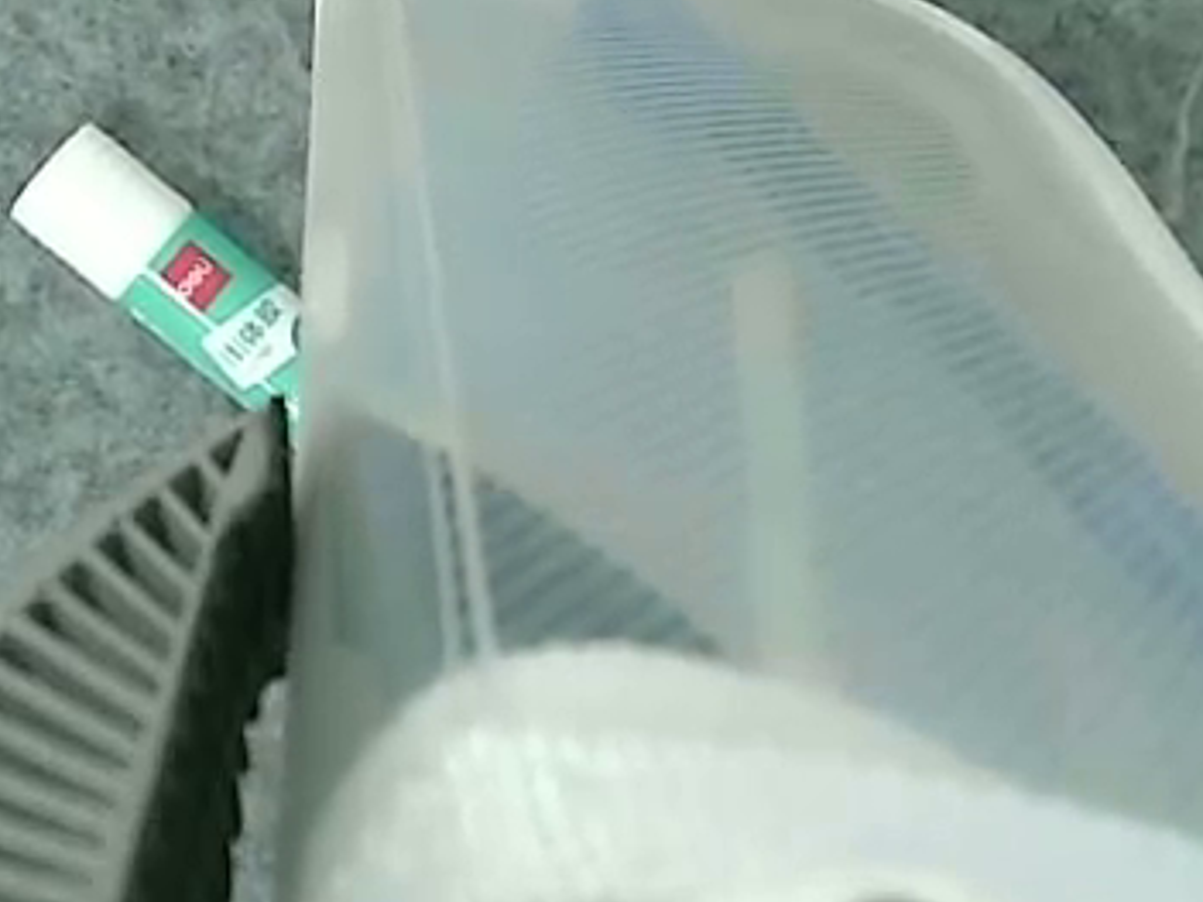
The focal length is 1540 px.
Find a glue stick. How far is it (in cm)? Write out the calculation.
Pixel: (94, 204)
Edge pixels: (141, 321), (217, 228)
Span in pixels = √((217 - 141)² + (321 - 228)²) = 120 px
Actual span ≈ 1.9 cm
Distance = focal length × actual span / span in pixels = 1540 × 1.9 / 120 = 24.4 cm
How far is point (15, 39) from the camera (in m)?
0.250
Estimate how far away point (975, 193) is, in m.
0.253
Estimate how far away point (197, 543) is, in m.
0.116
